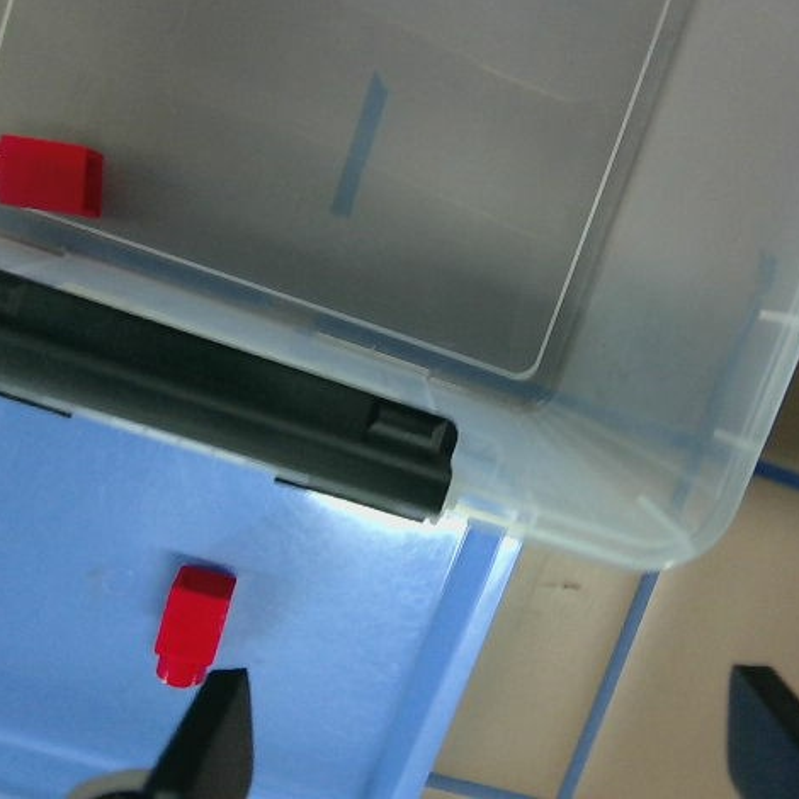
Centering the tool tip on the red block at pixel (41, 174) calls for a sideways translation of 190 mm left.
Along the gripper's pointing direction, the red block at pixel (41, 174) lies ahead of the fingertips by 211 mm.
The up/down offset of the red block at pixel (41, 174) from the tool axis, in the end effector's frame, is 136 mm up.
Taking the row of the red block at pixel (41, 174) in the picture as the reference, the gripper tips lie below it.
